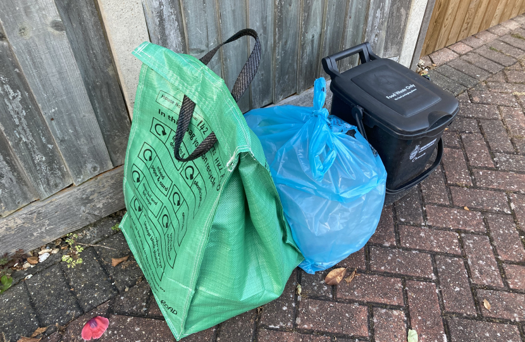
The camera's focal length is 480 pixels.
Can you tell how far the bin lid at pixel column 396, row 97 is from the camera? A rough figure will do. about 1.4 meters
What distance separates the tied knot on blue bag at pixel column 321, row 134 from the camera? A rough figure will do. about 1.2 meters
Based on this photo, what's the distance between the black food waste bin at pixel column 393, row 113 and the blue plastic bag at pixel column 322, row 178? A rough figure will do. about 0.3 meters
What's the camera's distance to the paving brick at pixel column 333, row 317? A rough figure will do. about 1.3 meters
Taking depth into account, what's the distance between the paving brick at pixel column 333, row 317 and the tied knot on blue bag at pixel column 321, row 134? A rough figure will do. about 0.5 meters
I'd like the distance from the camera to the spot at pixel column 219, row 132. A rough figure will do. about 1.0 meters
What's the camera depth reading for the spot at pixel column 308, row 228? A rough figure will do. about 1.3 meters
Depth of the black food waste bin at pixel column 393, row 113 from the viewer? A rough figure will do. about 1.3 meters
